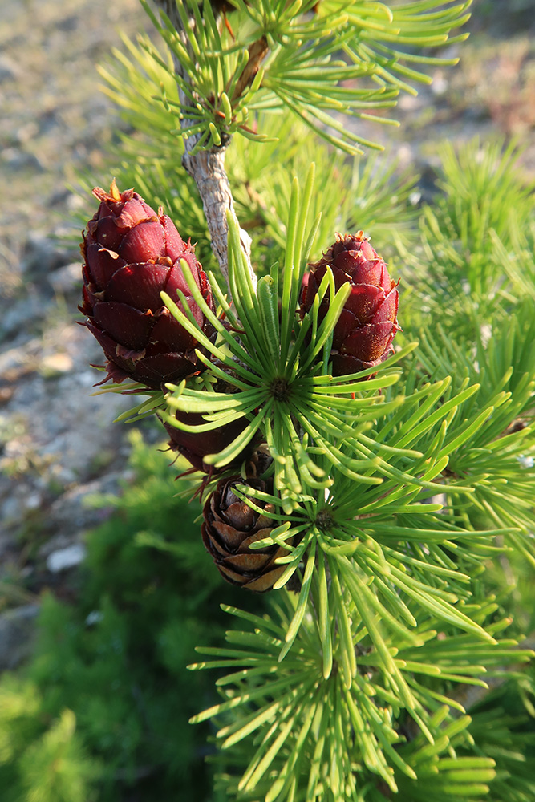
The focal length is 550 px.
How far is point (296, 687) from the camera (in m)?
0.09
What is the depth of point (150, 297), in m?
0.06
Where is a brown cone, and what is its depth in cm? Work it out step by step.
Position in the image: (240, 535)
Opposite edges: (223, 479), (258, 592)
Size in pixels = sqrt((258 - 223)^2 + (592 - 479)^2) = 118 px
Real size ≈ 1.7 cm
Distance from the camera = focal length * real size / size in pixels = 550 * 1.7 / 118 = 7.9 cm
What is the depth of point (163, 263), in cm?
6.3
